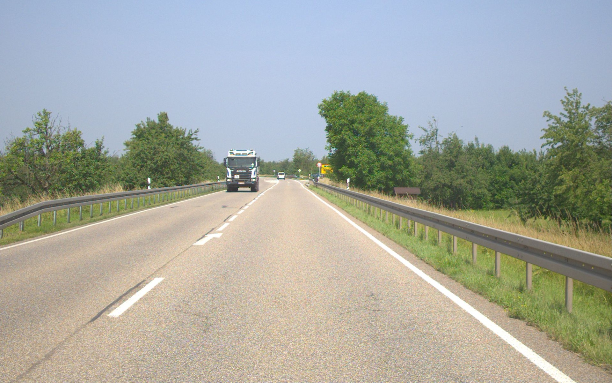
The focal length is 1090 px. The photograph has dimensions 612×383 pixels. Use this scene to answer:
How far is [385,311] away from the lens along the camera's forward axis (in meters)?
12.1

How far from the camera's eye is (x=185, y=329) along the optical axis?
34.4 ft

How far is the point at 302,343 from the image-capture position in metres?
9.81

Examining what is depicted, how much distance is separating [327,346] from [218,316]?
2.23 metres

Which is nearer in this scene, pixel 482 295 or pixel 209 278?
pixel 482 295

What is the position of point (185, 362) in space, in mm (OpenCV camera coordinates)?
(-943, 1384, 8714)

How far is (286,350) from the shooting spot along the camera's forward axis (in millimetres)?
9332

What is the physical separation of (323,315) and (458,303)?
2.04 meters

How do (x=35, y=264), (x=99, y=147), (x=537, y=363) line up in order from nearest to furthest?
1. (x=537, y=363)
2. (x=35, y=264)
3. (x=99, y=147)

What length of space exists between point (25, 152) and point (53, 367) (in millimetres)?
44709

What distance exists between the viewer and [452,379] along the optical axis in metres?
8.12

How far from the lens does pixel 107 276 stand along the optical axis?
15.8 m

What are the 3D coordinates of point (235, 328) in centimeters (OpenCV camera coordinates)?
(-66, 135, 1050)

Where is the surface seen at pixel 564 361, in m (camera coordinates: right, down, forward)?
(2.14, 1.41, 8.93)

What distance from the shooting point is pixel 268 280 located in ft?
50.8

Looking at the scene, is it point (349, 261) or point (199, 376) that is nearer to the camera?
point (199, 376)

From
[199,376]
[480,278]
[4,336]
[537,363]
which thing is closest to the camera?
[199,376]

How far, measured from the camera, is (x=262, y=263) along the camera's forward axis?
18388 mm

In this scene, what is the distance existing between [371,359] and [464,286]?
238 inches

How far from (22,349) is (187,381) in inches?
78.2

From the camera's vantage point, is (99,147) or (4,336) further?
(99,147)

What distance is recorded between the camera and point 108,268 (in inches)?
672

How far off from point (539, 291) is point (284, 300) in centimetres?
323
